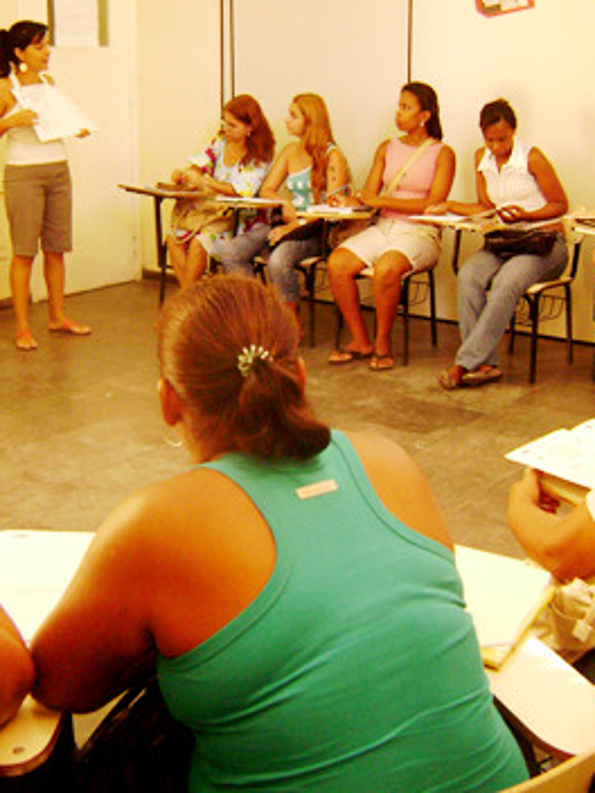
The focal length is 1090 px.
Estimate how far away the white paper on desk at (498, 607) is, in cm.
166.8
